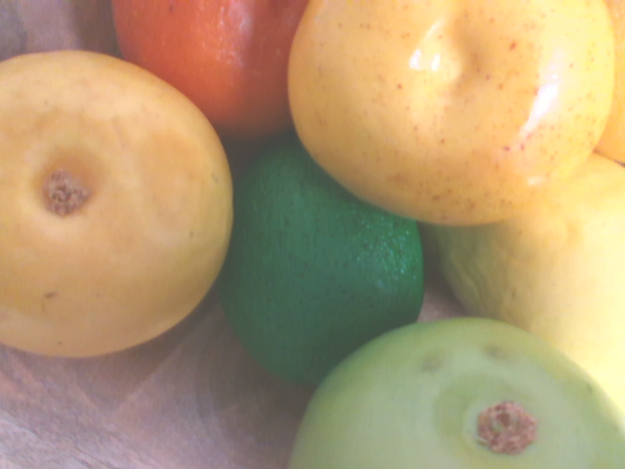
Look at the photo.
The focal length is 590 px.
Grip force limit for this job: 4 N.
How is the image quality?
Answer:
Soft, slightly blurry and washed out.
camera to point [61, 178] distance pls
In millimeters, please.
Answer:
That's 132 mm.
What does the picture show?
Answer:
A close-up of several round fruits in yellow, orange-red and green, resting on a wooden-looking surface.
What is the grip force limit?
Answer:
The grip force limit is 4 N.
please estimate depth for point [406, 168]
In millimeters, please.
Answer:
It's roughly 132 mm from the lens.
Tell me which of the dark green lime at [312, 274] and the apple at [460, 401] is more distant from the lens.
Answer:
That's the dark green lime.
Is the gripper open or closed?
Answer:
The gripper isn't visible, so I can't tell.
